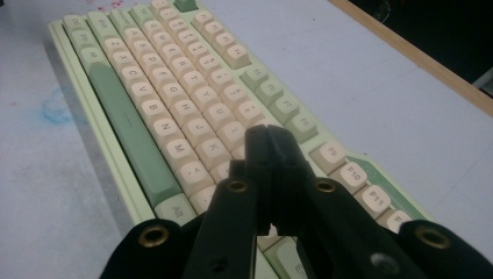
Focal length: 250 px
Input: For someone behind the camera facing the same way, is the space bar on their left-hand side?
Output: yes
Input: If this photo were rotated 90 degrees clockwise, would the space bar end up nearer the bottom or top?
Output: top
